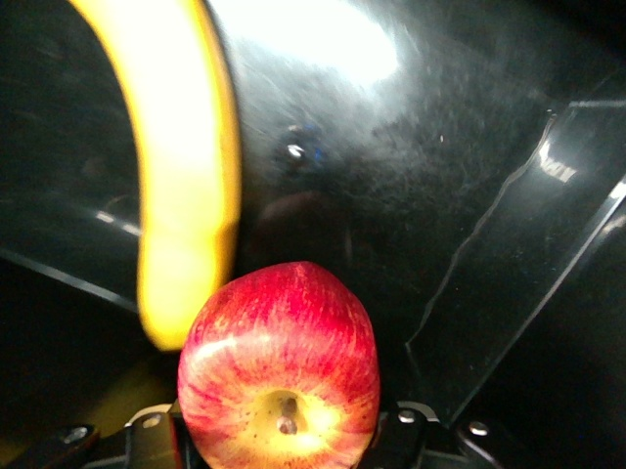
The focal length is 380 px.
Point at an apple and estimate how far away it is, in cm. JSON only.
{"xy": [279, 381], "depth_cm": 9.8}
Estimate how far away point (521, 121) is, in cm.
17.1
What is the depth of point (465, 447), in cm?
9.9
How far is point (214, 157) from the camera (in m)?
0.142
